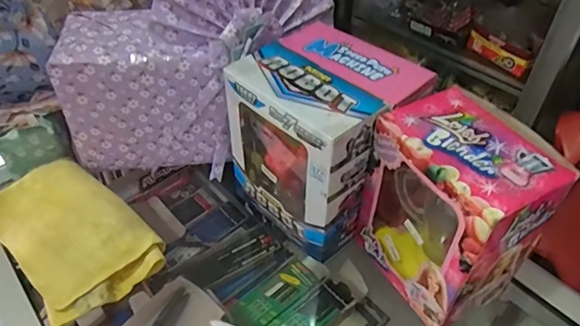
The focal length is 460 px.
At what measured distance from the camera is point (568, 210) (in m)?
0.971

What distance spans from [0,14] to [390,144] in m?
0.331

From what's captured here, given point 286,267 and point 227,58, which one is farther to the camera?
point 286,267

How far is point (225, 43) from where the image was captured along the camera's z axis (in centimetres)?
37.8

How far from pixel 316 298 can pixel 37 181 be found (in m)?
0.367

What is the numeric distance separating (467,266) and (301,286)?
34.2cm

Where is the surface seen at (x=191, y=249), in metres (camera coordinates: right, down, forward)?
(-0.141, 0.124, 0.651)

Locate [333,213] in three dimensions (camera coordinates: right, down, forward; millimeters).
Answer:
(34, 40, 364)

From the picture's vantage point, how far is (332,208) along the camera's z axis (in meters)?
0.360

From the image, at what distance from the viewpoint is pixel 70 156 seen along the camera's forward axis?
47.5 cm

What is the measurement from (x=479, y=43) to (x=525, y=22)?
182 millimetres

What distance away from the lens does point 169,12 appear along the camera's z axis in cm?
39.5

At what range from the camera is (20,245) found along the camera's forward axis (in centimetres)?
38.6

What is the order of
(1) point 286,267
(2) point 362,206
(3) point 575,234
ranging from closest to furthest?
1. (2) point 362,206
2. (1) point 286,267
3. (3) point 575,234

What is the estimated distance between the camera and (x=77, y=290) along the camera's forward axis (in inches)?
14.22

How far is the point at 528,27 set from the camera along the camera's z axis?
1131 mm

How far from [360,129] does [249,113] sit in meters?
0.100

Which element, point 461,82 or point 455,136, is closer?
point 455,136

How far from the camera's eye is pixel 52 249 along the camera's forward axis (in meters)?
0.382

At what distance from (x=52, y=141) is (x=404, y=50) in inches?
44.49

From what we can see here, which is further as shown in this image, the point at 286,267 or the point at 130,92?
the point at 286,267

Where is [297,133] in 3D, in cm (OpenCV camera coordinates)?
(0.5, -2.1, 32.9)

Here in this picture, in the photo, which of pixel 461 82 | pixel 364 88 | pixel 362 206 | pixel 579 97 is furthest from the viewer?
pixel 461 82
